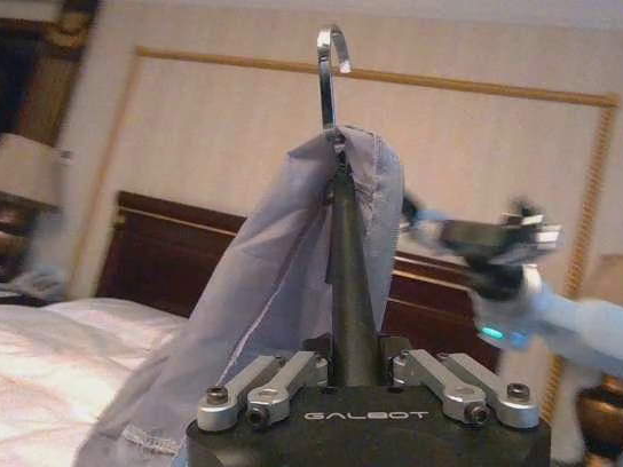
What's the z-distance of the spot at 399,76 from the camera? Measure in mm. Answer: 2077 millimetres
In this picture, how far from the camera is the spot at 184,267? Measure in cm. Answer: 217.4 centimetres
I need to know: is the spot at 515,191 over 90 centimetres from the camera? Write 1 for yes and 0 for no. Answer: 1
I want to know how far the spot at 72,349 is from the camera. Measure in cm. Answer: 123.5 centimetres
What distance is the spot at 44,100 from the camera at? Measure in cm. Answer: 269.2 centimetres
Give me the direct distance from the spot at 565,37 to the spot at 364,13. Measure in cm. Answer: 90.4 centimetres
